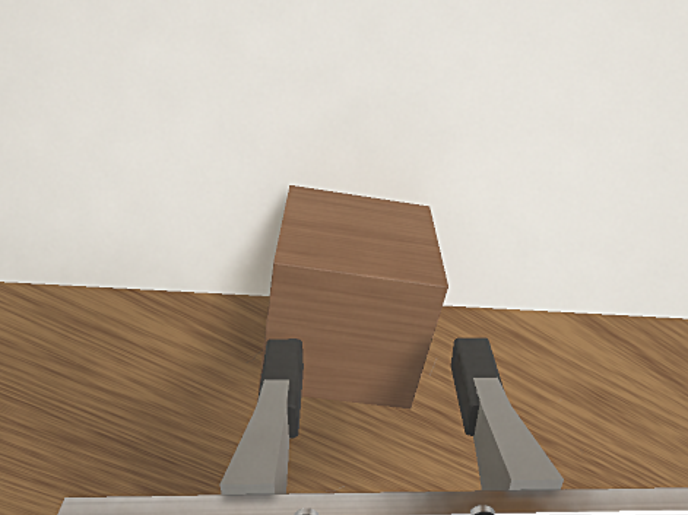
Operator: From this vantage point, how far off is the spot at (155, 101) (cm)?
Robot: 19.9cm
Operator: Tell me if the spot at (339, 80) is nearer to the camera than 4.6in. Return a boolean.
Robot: False
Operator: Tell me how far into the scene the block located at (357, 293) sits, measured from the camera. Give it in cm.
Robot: 17.7cm
